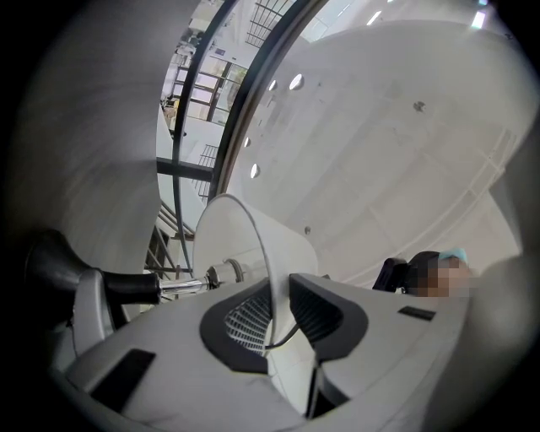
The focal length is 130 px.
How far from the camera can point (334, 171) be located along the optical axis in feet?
9.663

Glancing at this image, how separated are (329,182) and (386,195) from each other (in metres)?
1.417

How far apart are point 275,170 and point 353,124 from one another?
3292 mm

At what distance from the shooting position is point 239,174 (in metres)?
5.020

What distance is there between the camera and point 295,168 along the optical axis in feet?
13.598

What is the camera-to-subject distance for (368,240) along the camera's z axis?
211.0 cm

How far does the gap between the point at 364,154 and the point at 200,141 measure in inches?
234.43

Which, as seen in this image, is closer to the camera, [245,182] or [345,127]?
[345,127]

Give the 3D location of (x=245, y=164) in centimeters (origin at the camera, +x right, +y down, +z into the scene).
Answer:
(-137.8, -214.3, 525.7)

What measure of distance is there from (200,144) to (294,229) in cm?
515.7

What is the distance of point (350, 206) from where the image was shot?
253.3 cm

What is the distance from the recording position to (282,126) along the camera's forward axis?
4788mm

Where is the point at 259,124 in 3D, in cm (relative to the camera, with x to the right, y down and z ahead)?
(-75.3, -387.1, 486.3)

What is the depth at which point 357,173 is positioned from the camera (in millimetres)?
2448

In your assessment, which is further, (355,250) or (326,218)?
(326,218)

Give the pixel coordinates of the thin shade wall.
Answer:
[283,254]

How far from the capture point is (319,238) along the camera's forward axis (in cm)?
317.0

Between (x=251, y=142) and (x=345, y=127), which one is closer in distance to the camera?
(x=345, y=127)
